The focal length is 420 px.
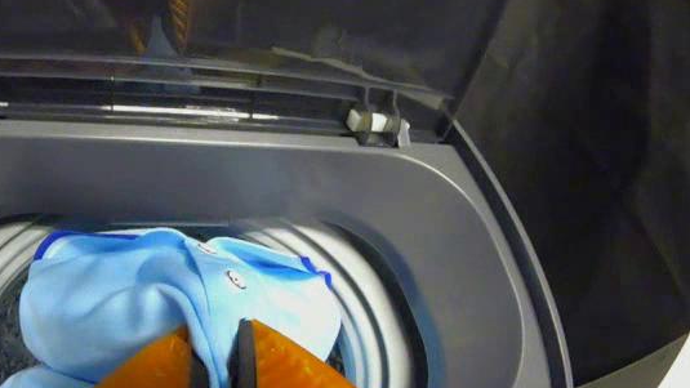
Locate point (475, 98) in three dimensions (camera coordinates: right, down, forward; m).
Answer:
(0.262, -0.200, 0.779)

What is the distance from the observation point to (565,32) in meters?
0.60

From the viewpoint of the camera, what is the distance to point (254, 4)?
0.695 feet

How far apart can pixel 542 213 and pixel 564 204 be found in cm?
5.1

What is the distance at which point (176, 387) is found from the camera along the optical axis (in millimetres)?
98

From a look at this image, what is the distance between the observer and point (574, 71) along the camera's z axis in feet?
2.02

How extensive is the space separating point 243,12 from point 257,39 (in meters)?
0.02

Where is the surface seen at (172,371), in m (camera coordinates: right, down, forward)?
(-0.046, 0.061, 0.105)

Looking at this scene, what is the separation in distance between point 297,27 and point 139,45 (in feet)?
0.31

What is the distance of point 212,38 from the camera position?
0.21 meters

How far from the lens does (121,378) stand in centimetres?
9.7

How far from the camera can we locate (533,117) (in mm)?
701

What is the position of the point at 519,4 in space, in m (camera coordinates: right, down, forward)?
(0.342, -0.368, 0.650)

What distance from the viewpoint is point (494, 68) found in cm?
73.1

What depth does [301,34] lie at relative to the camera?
0.24 metres
